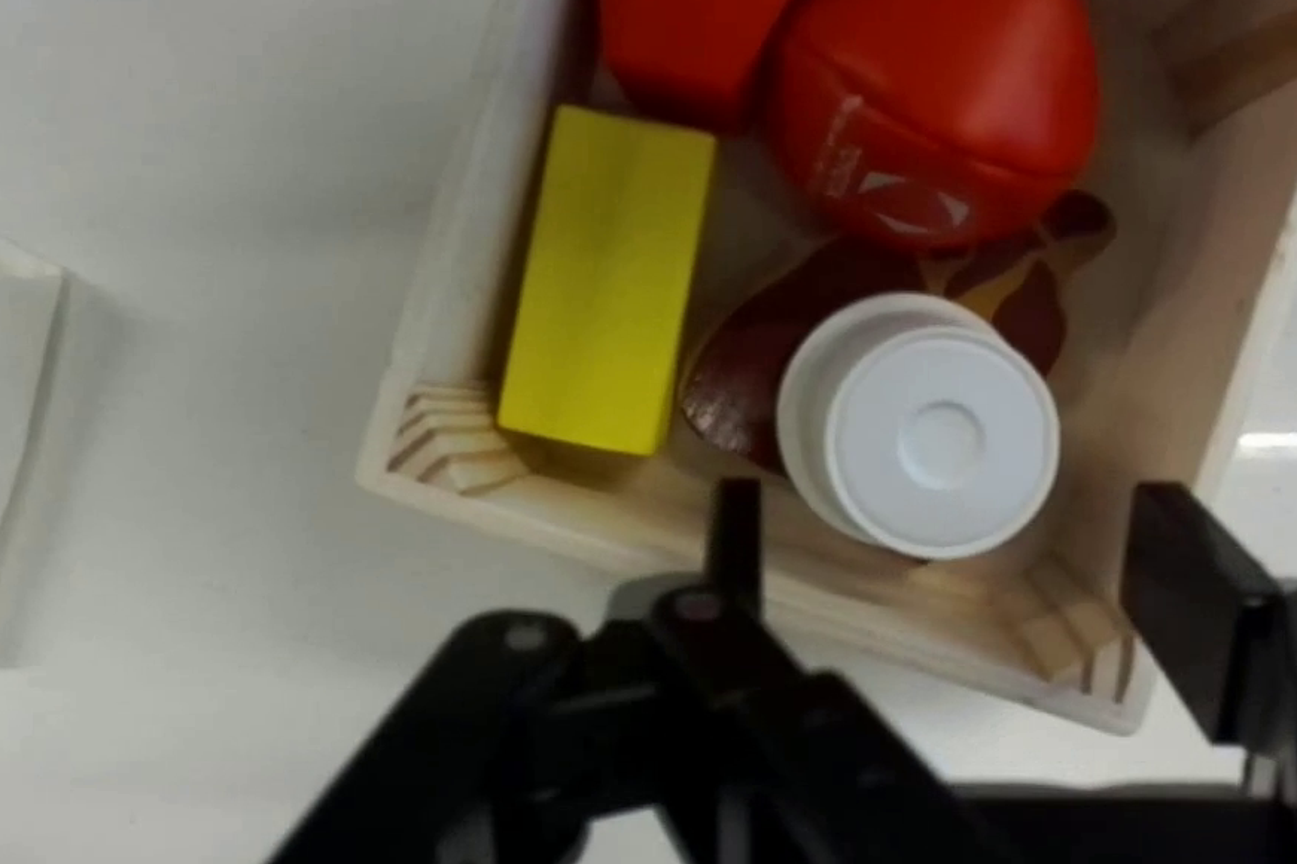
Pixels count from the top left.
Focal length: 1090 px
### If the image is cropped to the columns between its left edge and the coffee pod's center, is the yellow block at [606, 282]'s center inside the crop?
yes

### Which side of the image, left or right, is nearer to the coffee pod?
right

